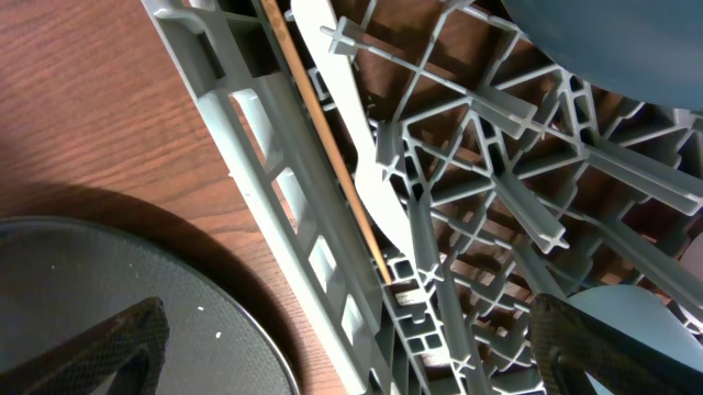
Depth-wise, of the surface at (404, 361) and the surface at (298, 133), the nearer is the surface at (298, 133).
Between the surface at (41, 41) and the surface at (681, 114), the more distant from the lens is the surface at (41, 41).
For the surface at (162, 47) versus the surface at (321, 49), closer to the camera is the surface at (321, 49).
The scene depth at the surface at (442, 91) is 21.1 cm.
The estimated distance from the surface at (681, 114) to the surface at (321, 49) is 19.5 cm.
The vector from the surface at (41, 41) to the surface at (298, 133) has a length of 19.3 cm.
In the real scene, the surface at (404, 361) and the surface at (162, 47) are separated by 27.2 cm, point to point.
